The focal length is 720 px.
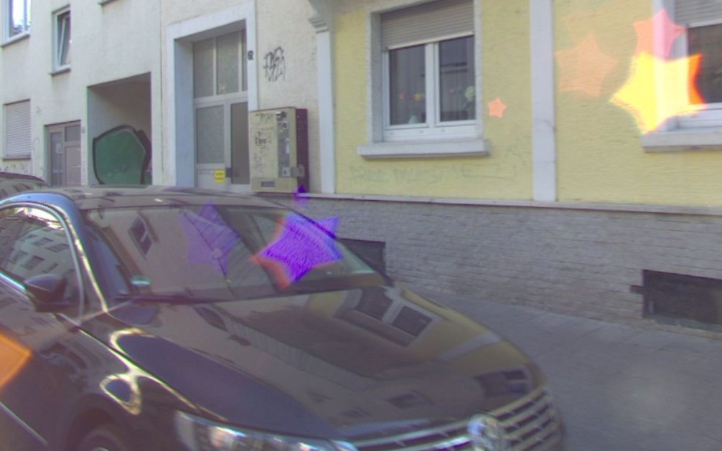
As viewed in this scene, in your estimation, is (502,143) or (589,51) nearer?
(589,51)

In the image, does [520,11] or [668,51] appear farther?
[520,11]

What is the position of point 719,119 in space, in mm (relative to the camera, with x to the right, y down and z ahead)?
(2765, -786, 5346)

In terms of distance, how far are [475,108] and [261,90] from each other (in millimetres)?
3401

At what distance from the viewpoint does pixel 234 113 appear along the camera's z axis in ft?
35.4

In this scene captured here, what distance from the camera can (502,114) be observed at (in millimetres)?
6617

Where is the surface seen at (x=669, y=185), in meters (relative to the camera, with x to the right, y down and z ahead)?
(2.41, -0.30, 5.49)

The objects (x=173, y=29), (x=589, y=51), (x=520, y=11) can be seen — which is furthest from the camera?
(x=173, y=29)

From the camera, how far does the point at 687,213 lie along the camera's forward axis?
205 inches

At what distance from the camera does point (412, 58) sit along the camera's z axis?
844 cm

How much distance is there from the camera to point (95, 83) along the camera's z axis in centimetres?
1377

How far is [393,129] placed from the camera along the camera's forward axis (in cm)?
804

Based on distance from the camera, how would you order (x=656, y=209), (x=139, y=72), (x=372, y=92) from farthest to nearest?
(x=139, y=72)
(x=372, y=92)
(x=656, y=209)

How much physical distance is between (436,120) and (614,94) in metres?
2.21

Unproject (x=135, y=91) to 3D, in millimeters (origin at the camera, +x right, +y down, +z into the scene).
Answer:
(-4631, -2691, 14716)

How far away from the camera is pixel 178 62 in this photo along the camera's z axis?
11364mm

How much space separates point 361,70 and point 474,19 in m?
1.65

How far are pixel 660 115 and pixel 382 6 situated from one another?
3470mm

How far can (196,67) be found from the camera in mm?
11577

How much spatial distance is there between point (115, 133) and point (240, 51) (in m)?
5.19

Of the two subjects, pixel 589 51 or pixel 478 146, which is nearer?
pixel 589 51

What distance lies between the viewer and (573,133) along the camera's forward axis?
6059mm

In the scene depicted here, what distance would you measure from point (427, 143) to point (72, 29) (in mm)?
11455
